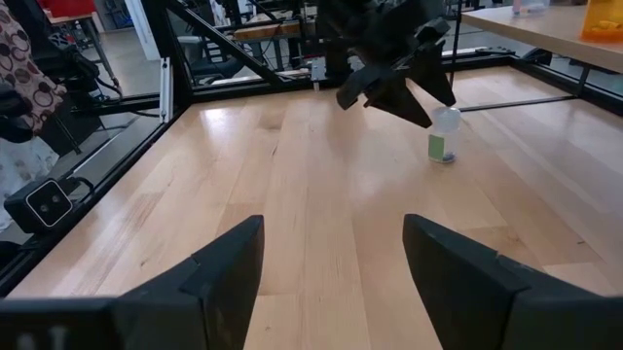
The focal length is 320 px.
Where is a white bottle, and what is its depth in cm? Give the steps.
Position in the image: (446, 116)
Endpoints: (441, 161), (446, 107)
Size in the image = sqrt((446 - 441)^2 + (161 - 107)^2) = 54 px
Physical size ≈ 6.4 cm
Depth = focal length * physical size / size in the image = 320 * 6.4 / 54 = 37.9 cm
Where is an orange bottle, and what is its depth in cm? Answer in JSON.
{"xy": [602, 30], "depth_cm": 23.0}
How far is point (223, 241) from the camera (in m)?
0.081
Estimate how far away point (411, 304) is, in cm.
23.0
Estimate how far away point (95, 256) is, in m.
0.321
